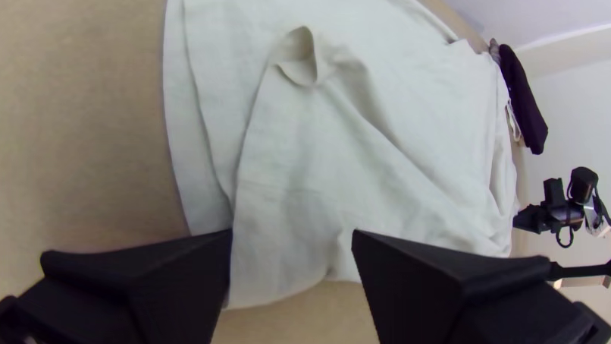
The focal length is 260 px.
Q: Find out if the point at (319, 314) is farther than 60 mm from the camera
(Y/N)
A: Y
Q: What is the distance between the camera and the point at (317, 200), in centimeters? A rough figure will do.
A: 13 cm
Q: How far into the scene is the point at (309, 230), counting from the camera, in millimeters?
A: 127 mm
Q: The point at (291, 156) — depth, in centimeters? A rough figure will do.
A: 13 cm
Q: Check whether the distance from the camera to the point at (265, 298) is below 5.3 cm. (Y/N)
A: N
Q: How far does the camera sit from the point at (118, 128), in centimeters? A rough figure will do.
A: 9 cm
